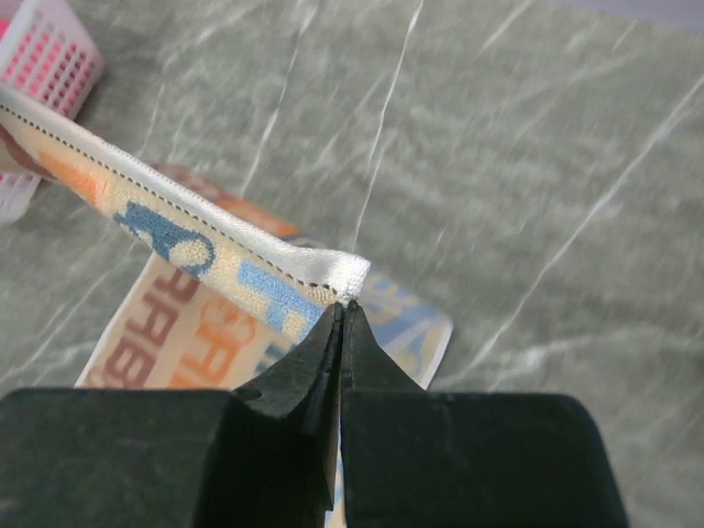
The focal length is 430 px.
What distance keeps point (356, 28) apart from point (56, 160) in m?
0.283

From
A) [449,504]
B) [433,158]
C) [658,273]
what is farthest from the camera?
[433,158]

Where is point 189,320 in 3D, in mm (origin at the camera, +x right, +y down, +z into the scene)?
(-141, 49, 356)

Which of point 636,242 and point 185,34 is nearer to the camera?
point 636,242

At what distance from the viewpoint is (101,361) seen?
1.195 ft

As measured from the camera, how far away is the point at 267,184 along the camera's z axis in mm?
369

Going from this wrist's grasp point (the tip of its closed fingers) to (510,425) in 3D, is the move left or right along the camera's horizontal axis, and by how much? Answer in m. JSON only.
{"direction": "right", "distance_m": 0.017}

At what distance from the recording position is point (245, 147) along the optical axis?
1.256ft

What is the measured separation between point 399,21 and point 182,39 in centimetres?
22.1

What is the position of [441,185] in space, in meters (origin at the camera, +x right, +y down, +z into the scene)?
(0.063, -0.059, 0.334)

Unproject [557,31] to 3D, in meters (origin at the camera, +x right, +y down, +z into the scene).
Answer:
(0.157, -0.184, 0.341)

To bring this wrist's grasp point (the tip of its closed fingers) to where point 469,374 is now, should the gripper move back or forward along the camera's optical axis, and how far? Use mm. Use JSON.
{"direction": "forward", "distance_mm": 149}

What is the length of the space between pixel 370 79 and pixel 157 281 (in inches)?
9.92

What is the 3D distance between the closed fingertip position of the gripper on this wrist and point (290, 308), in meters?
0.023

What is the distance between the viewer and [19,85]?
1.169ft

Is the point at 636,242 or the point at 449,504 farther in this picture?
the point at 636,242

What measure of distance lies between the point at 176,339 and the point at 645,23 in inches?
17.49

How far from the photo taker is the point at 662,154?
0.992 ft

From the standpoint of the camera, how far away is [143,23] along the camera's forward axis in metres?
0.447

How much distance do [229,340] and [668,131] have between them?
36.1 cm

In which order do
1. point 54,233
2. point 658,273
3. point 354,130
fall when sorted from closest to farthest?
point 658,273, point 354,130, point 54,233

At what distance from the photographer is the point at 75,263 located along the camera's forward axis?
15.63 inches

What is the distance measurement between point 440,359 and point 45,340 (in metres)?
0.349

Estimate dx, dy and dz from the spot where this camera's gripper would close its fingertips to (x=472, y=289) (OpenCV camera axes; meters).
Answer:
(0.086, 0.002, 0.162)

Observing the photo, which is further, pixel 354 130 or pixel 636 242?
pixel 354 130

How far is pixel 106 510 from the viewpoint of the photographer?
2.9cm

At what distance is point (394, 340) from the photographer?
31.5 cm
